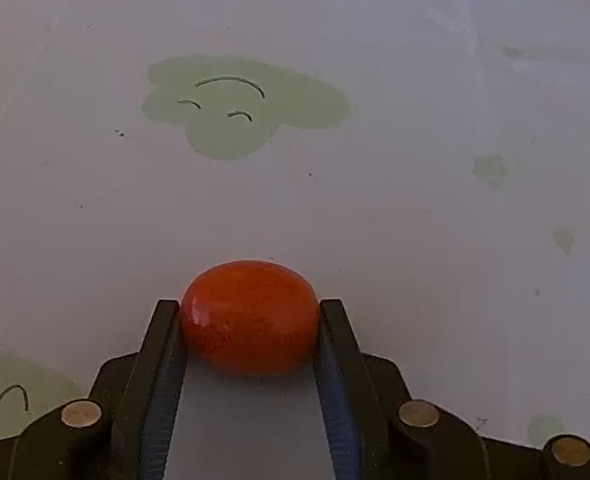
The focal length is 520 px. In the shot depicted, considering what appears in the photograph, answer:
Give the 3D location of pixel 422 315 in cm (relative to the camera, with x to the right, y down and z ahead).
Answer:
(3.3, 2.0, 13.2)

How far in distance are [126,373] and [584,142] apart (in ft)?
0.523

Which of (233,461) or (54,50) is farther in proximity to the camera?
(54,50)

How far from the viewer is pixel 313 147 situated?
15.7 cm

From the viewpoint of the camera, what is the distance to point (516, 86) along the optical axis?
17.1 centimetres

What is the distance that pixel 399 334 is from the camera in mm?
130

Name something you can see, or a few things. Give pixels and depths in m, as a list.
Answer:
- cloud-print tablecloth [428, 95]: 0.168 m
- small red tomato [249, 319]: 0.109 m

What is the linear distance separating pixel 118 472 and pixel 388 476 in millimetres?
42

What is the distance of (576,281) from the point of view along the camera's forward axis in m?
0.136

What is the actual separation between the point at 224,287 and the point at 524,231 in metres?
0.090

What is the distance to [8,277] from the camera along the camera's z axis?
134 mm

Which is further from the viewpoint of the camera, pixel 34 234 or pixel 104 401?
pixel 34 234

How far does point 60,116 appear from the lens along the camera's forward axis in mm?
163

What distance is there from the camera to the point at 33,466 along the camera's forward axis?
6.5 cm

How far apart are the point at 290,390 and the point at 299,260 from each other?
0.035 m

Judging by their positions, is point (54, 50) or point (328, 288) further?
point (54, 50)

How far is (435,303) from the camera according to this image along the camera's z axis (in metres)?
0.134

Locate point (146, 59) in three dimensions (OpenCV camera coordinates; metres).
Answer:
(-0.054, -0.066, 0.177)
